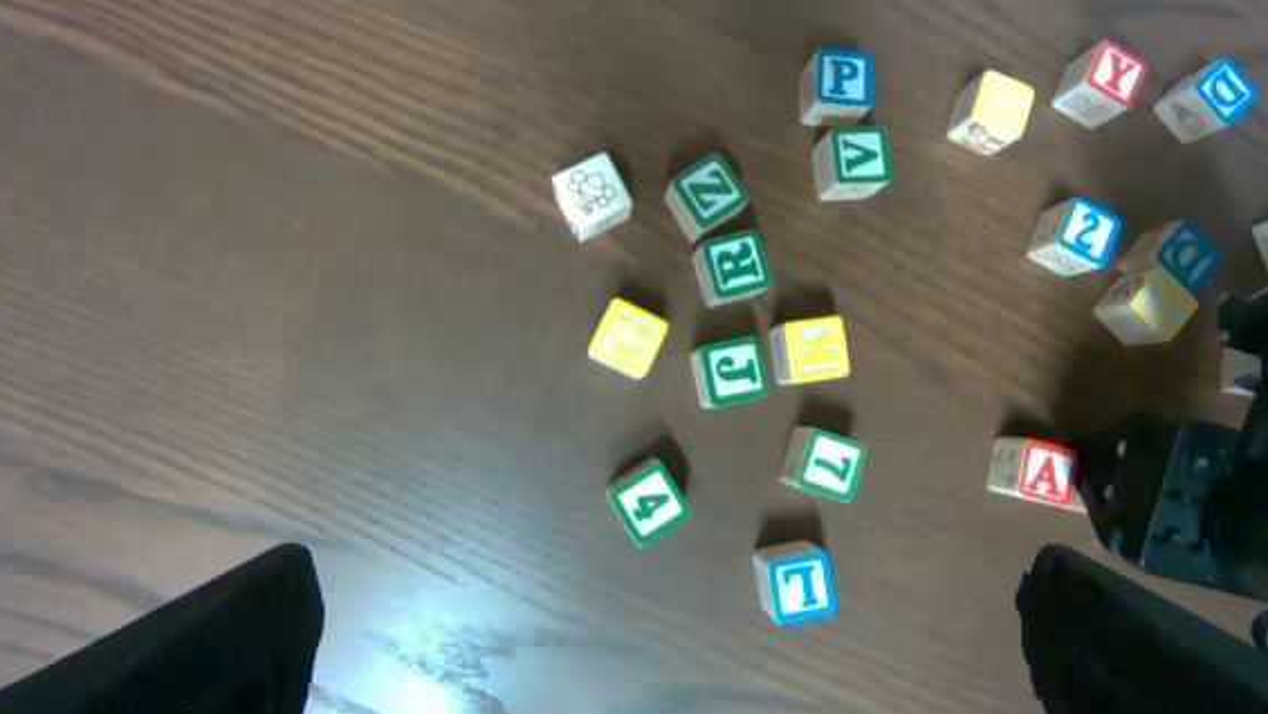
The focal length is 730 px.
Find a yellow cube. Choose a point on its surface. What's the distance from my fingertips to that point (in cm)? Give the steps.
Where the fingertips would meet: at (657, 590), depth ≈ 9.5 cm
Yellow cube: at (631, 331), depth ≈ 35.1 cm
Forward = object depth - fingertip depth = 35.1 - 9.5 = 25.6 cm
Right of the fingertips ≈ -1.5 cm
Down from the fingertips ≈ -3.4 cm
Total distance = √(forward² + right² + down²) = √(25.6² + (-1.5)² + (-3.4)²) = 25.9 cm
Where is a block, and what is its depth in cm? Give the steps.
Position in the image: (986, 120)
Opposite edges: (957, 100), (1023, 126)
Span in the image = √((1023 - 957)² + (126 - 100)²) = 71 px
True span ≈ 3.8 cm
Depth = focal length × true span / span in the image = 730 × 3.8 / 71 = 39.1 cm
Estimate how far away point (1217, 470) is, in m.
0.291
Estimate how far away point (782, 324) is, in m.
0.390
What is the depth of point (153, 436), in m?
0.349
